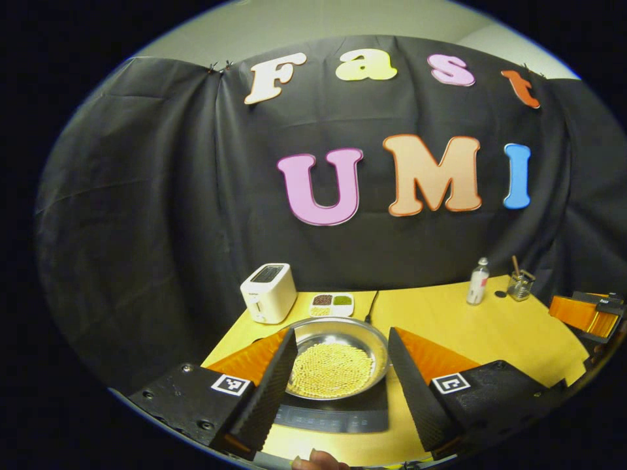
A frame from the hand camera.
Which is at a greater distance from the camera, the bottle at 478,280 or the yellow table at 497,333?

The bottle

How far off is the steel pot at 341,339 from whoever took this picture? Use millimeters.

Roughly 434 millimeters

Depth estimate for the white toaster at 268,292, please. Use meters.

Roughly 0.609 meters

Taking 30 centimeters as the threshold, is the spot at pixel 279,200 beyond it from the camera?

Yes

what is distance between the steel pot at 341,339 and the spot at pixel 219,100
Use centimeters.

Roughly 114.8 centimeters

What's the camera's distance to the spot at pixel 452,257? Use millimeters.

Roughly 668 millimeters

